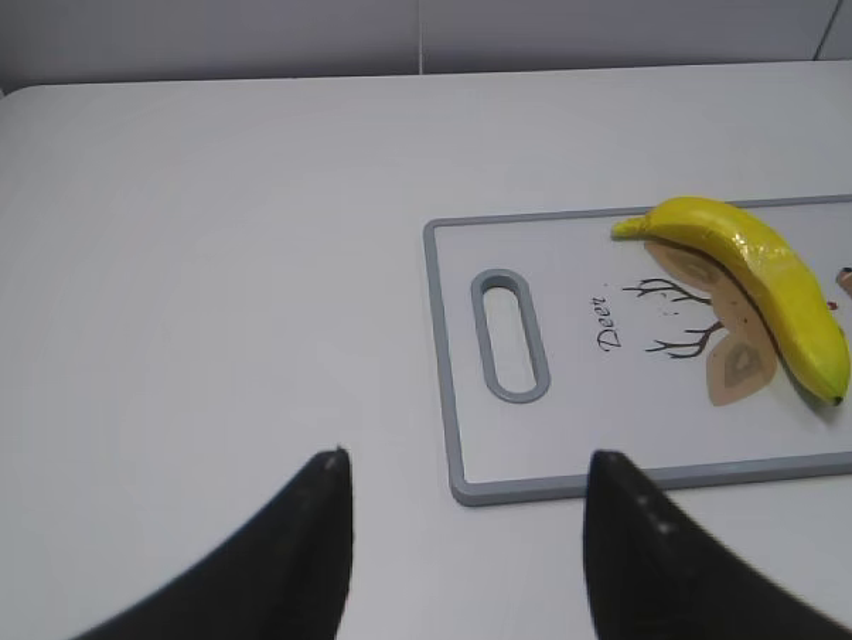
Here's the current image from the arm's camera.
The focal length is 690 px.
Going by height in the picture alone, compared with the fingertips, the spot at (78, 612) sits lower.
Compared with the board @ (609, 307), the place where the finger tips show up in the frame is lower.
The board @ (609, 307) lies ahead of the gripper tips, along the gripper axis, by 34.2cm.
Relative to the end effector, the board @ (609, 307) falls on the right.
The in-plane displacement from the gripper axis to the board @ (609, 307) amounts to 9.9cm to the right and 8.4cm down.
